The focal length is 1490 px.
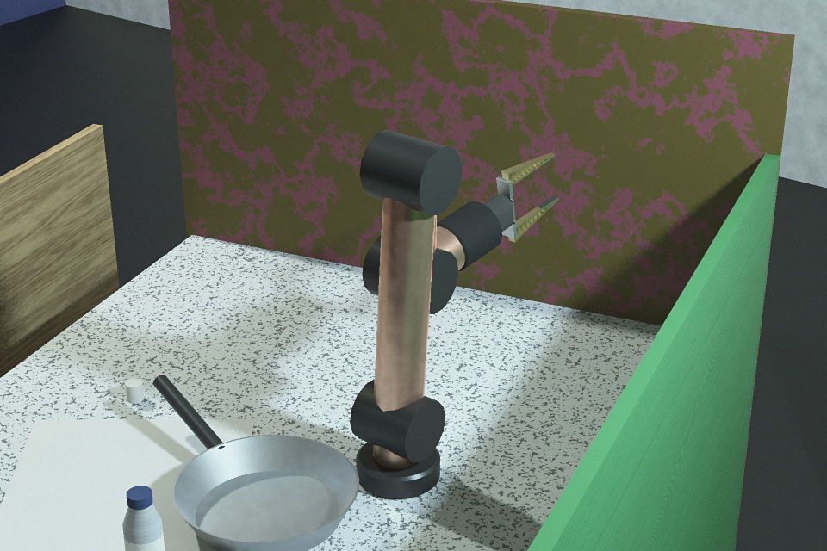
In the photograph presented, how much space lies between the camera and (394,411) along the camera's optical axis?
75.78 inches

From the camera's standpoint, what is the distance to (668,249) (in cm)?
232.4

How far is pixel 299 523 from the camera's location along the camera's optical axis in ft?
6.256

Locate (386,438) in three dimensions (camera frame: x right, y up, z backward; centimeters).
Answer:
(-3.5, -21.1, -193.0)

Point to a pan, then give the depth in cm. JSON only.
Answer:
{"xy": [260, 487], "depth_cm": 197.9}

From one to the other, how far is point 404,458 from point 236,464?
0.769ft

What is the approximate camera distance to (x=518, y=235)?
2087 mm

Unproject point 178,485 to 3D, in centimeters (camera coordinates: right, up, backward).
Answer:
(-30.3, -27.1, -192.2)

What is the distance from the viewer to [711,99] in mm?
2194

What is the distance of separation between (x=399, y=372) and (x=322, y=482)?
7.95 inches

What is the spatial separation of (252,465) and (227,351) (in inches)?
13.43

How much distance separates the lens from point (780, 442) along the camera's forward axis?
3.281m

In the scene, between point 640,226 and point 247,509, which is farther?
point 640,226

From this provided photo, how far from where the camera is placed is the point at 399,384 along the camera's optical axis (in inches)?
75.26

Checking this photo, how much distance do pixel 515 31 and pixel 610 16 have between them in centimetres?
15.3

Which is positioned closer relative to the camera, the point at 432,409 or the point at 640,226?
the point at 432,409

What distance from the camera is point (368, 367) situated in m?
2.271

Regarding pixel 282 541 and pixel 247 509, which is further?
pixel 247 509
